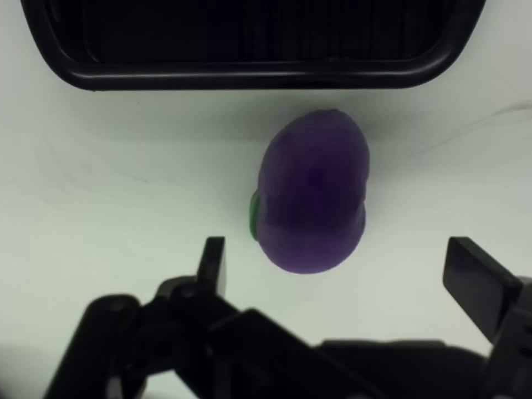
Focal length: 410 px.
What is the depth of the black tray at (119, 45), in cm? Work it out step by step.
Actual size ≈ 23.4 cm
Edge pixels: (37, 45), (464, 45)
Size in the image = 464 − 37 = 427 px
Distance = focal length × actual size ÷ size in the image = 410 × 23.4 ÷ 427 = 22.5 cm
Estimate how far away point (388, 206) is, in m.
0.247
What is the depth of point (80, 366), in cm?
8.7
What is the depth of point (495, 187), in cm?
23.8
